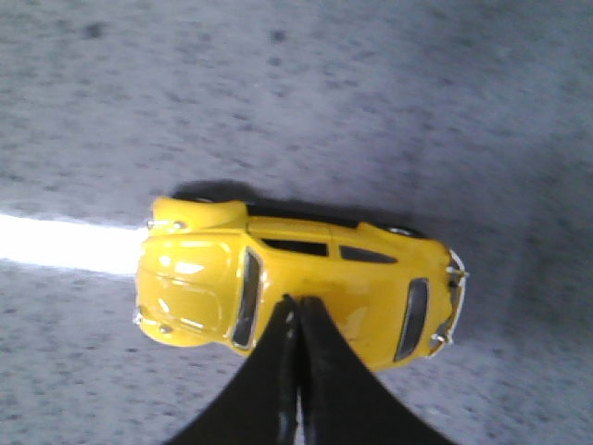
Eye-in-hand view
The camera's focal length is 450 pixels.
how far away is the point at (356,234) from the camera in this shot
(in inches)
5.3 inches.
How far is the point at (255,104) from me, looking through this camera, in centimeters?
15.5 centimeters.
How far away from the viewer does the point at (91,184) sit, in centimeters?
15.4 centimeters.
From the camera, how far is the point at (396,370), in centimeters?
17.2 centimeters.
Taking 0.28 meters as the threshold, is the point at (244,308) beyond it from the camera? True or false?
False.
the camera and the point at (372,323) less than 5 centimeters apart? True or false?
False.
